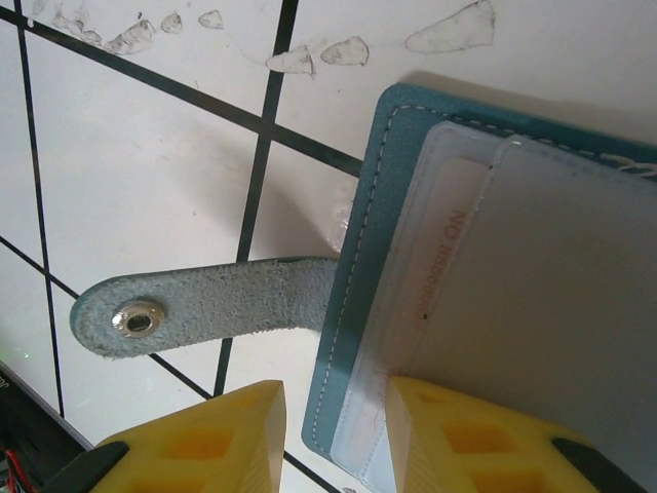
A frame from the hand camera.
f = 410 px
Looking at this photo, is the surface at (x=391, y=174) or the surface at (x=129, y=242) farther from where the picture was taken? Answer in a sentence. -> The surface at (x=129, y=242) is further away.
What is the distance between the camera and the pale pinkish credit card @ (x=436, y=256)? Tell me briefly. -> Estimated at 0.078 m.
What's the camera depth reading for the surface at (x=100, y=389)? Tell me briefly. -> Roughly 0.190 m.
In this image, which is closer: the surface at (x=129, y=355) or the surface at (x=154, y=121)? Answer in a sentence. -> The surface at (x=129, y=355) is nearer.
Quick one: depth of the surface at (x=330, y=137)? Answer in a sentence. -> It's roughly 0.089 m from the lens.
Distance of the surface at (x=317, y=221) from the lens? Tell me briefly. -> About 0.098 m.
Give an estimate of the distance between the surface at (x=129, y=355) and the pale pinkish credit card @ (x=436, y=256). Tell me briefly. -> Close to 0.068 m.
